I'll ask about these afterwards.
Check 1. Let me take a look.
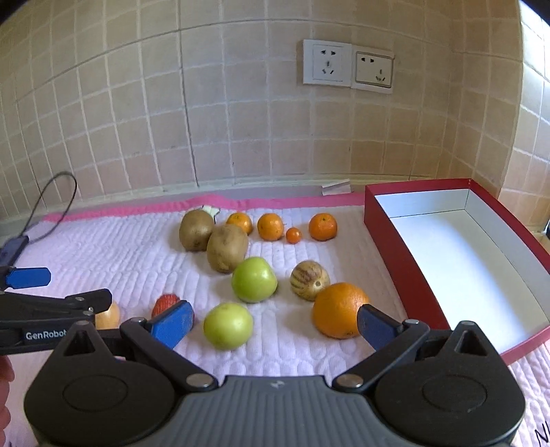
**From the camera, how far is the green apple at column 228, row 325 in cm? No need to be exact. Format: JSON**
{"value_cm": 21}

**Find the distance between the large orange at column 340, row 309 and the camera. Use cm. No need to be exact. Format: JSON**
{"value_cm": 22}

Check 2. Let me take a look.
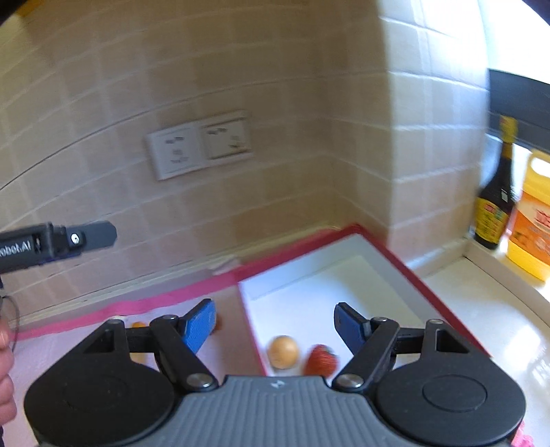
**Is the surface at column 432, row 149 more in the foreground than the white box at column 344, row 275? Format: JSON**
{"value": true}

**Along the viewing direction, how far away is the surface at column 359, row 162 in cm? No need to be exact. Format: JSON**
{"value_cm": 38}

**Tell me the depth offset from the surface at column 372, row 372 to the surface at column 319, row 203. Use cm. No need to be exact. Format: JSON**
{"value_cm": 47}

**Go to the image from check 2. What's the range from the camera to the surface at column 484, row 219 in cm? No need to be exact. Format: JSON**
{"value_cm": 38}

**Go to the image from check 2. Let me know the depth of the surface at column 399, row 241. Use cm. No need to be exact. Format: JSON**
{"value_cm": 38}

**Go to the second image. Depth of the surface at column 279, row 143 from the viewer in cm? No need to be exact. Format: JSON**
{"value_cm": 44}

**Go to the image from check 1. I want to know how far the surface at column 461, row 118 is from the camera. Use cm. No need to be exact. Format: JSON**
{"value_cm": 36}

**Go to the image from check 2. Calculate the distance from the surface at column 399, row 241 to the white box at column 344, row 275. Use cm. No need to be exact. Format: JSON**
{"value_cm": 11}

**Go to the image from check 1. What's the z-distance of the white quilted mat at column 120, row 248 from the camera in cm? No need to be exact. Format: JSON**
{"value_cm": 35}

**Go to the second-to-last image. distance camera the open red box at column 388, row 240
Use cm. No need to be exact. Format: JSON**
{"value_cm": 30}

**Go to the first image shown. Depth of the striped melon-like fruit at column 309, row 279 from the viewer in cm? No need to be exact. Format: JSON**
{"value_cm": 26}

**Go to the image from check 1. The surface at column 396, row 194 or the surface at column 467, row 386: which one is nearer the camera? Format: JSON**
{"value": "surface at column 467, row 386"}

